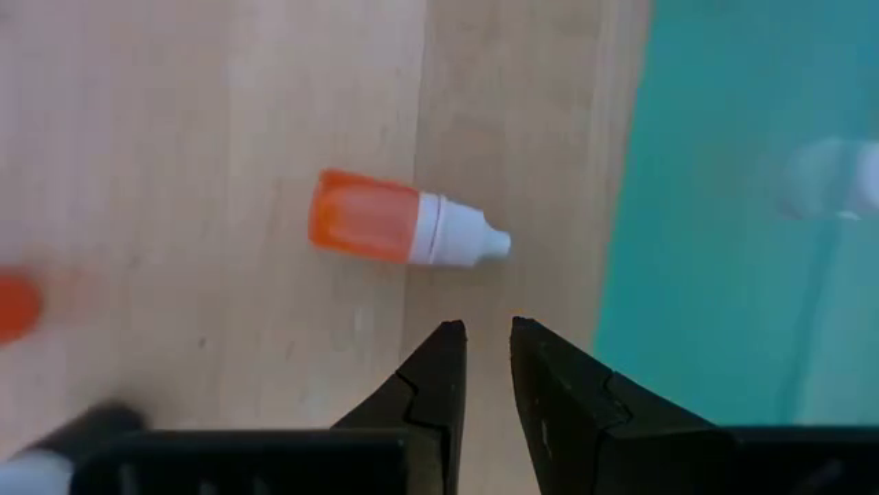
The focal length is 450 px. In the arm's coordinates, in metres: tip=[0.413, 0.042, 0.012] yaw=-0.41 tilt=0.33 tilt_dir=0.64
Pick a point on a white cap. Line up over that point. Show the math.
White cap: at (456, 239)
Going straight down, the gripper lands at: (468, 315)
Gap right in the image ≈ -0.006 m
Gap up in the image ≈ 0.022 m
Image right, in the arm's axes = (cos(yaw), sin(yaw)) = (cos(-0.41), sin(-0.41)) = (0.917, -0.399)
Image up, in the arm's axes = (-sin(yaw), cos(yaw)) = (0.399, 0.917)
Move = gap right * image right + gap up * image up = -0.006 * (0.917, -0.399) + 0.022 * (0.399, 0.917) = (0.003, 0.023) m
Target = tip + move = (0.413, 0.042) + (0.003, 0.023) = (0.416, 0.065) m
Length of the move = sqrt(0.003^2 + 0.023^2) = 0.023 m
Lined up already (within 0.02 m)? 0.023 >= 0.02, so no
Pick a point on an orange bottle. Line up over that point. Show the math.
Orange bottle: at (19, 293)
Going straight down, the gripper lands at: (468, 315)
Gap right in the image ≈ -0.107 m
Gap up in the image ≈ 0.011 m
Image right, in the arm's axes = (cos(yaw), sin(yaw)) = (cos(-0.41), sin(-0.41)) = (0.917, -0.399)
Image up, in the arm's axes = (-sin(yaw), cos(yaw)) = (0.399, 0.917)
Move = gap right * image right + gap up * image up = -0.107 * (0.917, -0.399) + 0.011 * (0.399, 0.917) = (-0.094, 0.053) m
Target = tip + move = (0.413, 0.042) + (-0.094, 0.053) = (0.319, 0.095) m
Length of the move = sqrt((-0.094)^2 + 0.053^2) = 0.108 m
Lined up already (within 0.02 m)? 0.108 >= 0.02, so no
